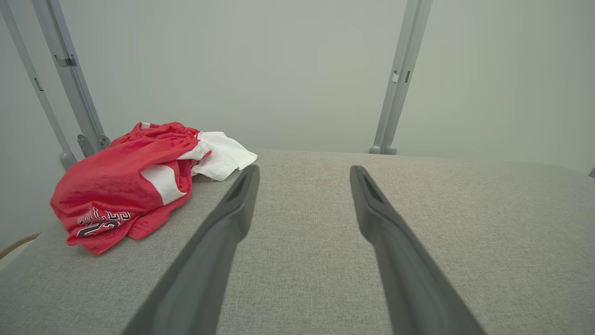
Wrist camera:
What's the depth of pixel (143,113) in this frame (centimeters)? 70.4 cm
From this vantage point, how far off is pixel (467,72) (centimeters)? 66.1 cm
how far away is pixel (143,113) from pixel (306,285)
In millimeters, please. 740 mm
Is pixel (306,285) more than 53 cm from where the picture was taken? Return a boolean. false
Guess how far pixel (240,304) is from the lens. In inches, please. 8.2 in
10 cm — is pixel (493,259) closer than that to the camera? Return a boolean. false
